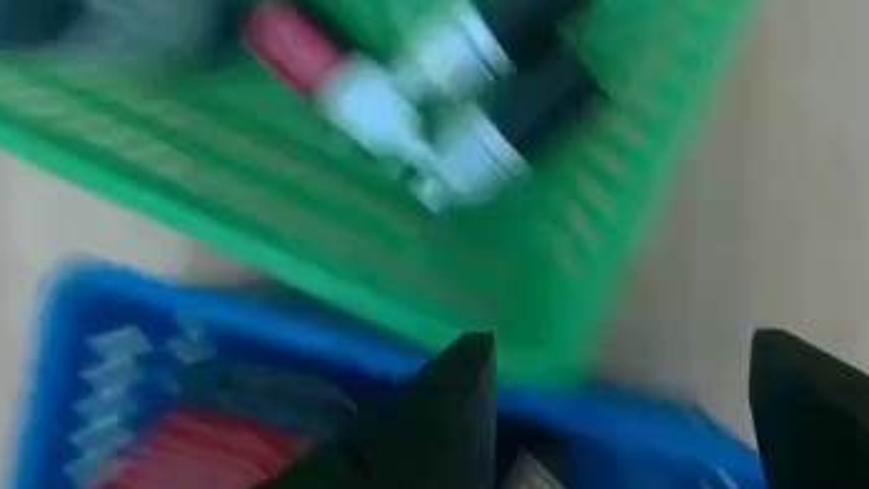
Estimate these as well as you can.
Operator: Say the move that gets the fingers lined up with the blue basket seen at column 113, row 422.
Robot: left by 0.098 meters, then down by 0.039 meters
Operator: What move in the plane at right angles to the fingers makes the tool tip face the green basket seen at column 563, row 135 head-on?
Robot: left by 0.006 meters, then up by 0.010 meters
Operator: how far forward along the approach axis is the blue basket seen at column 113, row 422 relative to the finger tips
Robot: 0.042 meters
